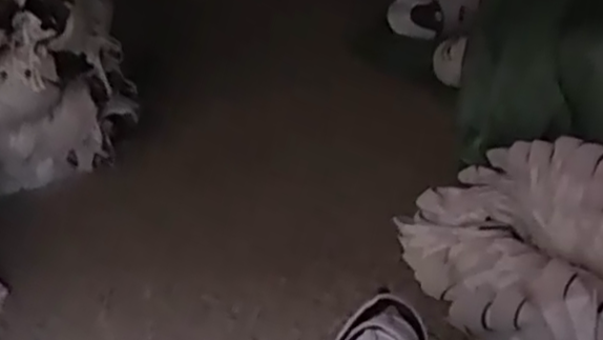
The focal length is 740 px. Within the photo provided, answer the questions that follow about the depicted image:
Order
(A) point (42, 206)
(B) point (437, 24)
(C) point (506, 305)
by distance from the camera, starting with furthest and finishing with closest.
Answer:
(B) point (437, 24) → (A) point (42, 206) → (C) point (506, 305)

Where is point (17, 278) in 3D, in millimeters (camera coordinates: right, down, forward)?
(-569, 222, 1593)

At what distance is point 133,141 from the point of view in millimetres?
1923

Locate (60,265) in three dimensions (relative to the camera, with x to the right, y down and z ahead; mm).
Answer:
(-499, 203, 1637)

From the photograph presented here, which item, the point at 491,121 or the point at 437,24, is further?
the point at 437,24

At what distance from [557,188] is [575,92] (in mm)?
152

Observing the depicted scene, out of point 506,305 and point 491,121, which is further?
point 491,121

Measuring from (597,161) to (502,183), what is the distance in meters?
0.162

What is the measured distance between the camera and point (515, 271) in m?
1.049

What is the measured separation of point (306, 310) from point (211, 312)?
17.5 centimetres

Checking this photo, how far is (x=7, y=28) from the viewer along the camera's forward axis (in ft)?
5.328

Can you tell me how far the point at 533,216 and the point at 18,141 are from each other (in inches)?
45.00

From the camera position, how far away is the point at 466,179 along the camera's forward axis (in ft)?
4.008

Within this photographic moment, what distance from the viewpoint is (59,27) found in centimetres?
168.8

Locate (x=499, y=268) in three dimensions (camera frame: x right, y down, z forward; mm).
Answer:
(291, 145, 1058)

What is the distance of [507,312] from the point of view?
97.8cm

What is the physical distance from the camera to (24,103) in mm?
1685

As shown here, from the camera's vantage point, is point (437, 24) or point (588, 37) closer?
point (588, 37)

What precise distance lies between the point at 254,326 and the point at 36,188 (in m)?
0.678

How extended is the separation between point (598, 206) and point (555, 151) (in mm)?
108

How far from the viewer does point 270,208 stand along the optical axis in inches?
67.72

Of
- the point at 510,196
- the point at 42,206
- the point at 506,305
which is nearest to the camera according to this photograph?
the point at 506,305

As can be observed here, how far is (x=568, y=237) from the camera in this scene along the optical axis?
1.037m
